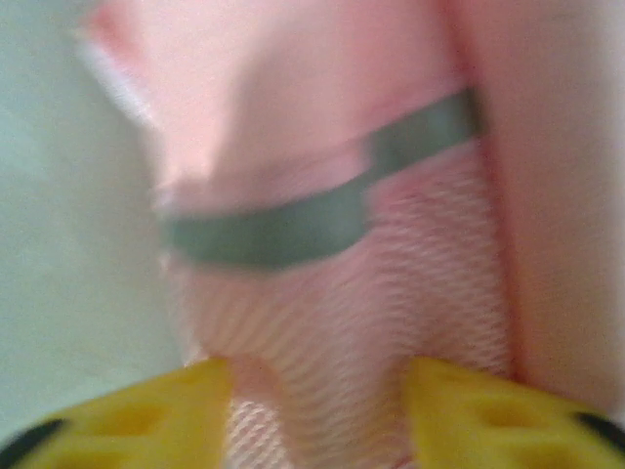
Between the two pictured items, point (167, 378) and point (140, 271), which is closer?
point (167, 378)

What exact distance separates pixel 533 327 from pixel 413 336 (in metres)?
0.03

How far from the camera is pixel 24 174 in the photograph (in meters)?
0.10

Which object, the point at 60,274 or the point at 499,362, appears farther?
the point at 60,274

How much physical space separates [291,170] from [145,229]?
2.62 inches

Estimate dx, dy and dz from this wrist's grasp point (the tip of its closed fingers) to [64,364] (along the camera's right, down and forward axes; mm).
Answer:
(-73, 3, 16)

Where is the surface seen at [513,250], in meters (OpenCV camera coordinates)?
(0.043, 0.004, 0.081)

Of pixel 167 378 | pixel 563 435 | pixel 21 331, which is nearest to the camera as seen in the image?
pixel 563 435

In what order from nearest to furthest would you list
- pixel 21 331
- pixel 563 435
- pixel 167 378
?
pixel 563 435 < pixel 167 378 < pixel 21 331

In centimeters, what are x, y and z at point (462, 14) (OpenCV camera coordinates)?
(2.9, -4.2, 7.3)

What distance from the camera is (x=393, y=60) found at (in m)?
0.08

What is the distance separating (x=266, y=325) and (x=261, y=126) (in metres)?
0.04

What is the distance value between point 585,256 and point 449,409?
3.8 cm

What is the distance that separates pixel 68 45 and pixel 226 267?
80 mm

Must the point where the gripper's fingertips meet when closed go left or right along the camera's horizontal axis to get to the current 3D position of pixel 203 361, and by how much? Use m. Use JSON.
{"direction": "left", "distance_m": 0.027}

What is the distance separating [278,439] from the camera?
0.09 meters

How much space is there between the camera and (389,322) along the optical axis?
8.7 centimetres

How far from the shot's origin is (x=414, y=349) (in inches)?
3.56

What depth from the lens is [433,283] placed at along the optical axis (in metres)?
0.09

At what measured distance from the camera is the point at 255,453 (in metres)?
0.09

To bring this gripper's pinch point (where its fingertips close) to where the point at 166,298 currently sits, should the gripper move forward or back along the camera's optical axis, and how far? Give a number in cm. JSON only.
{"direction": "forward", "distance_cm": 3.4}

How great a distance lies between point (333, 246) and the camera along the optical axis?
7.9 cm

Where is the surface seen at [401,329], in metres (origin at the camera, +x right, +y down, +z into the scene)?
(0.020, 0.022, 0.088)

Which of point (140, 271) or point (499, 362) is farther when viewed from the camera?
point (140, 271)

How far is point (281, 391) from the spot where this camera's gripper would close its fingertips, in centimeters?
1.2

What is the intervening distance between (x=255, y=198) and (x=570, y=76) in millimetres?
60

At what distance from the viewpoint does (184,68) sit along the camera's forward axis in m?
0.08
